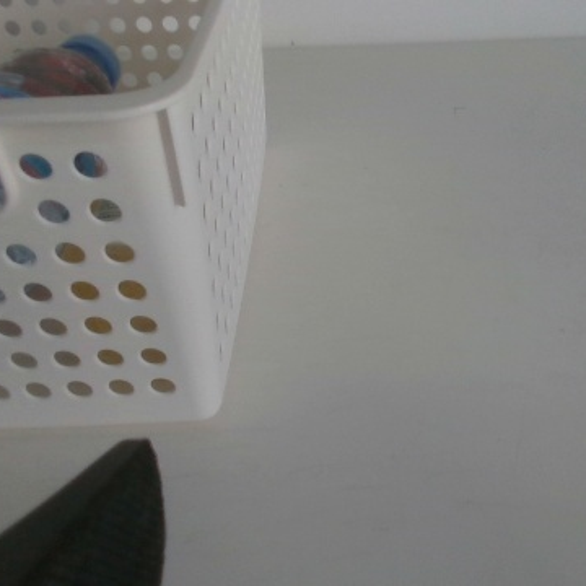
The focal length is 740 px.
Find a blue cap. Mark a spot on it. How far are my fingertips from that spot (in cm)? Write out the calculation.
Where the fingertips would meet: pixel (392, 484), depth ≈ 11.9 cm
Blue cap: pixel (87, 46), depth ≈ 40.5 cm
Forward = object depth - fingertip depth = 40.5 - 11.9 = 28.6 cm
Right of the fingertips ≈ -15.7 cm
Down from the fingertips ≈ -16.6 cm
Total distance = sqrt(forward^2 + right^2 + down^2) = sqrt(28.6^2 + (-15.7)^2 + (-16.6)^2) = 36.6 cm
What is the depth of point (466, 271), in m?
0.35
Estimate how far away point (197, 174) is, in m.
0.25
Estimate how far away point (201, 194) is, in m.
0.25
